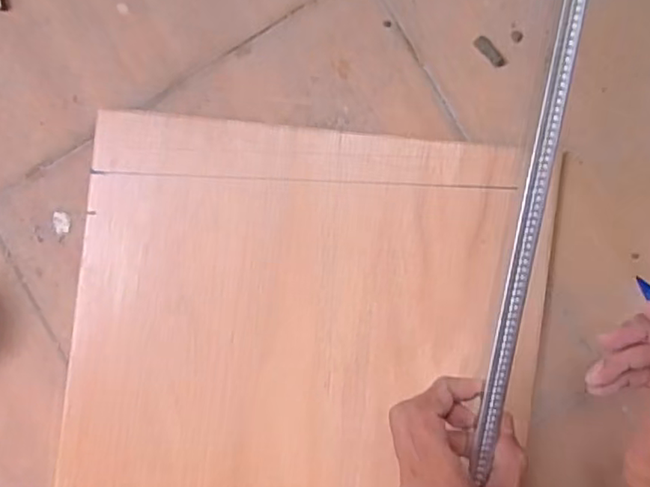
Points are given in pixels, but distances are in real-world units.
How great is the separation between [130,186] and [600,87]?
40.3 centimetres

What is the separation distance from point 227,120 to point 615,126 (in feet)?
1.056

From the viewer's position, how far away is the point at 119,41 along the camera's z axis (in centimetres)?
54.4

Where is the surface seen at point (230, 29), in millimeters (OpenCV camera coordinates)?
(-81, -184, 532)

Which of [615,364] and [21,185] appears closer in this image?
[615,364]

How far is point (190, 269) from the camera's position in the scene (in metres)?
0.518

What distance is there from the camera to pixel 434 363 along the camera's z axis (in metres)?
0.486

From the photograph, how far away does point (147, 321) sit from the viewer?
1.719 ft

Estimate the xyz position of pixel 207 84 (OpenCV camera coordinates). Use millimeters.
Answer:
(-102, -138, 535)

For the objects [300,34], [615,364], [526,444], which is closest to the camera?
[615,364]

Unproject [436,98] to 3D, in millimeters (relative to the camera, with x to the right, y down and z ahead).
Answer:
(94, -121, 505)

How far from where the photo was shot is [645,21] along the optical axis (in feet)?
1.592

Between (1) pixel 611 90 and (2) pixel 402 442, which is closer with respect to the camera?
(2) pixel 402 442

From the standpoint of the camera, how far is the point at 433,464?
355mm

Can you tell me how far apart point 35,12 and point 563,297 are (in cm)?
52.3

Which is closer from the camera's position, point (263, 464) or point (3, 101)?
point (263, 464)

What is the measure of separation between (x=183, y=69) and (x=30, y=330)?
0.269m

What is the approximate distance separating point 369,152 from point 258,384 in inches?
8.54

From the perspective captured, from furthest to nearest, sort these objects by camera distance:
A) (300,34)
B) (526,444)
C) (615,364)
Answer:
(300,34), (526,444), (615,364)

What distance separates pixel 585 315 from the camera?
47.5 cm

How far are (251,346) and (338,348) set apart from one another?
75 millimetres

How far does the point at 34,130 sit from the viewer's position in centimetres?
55.4

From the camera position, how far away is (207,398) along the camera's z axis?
51.4 cm
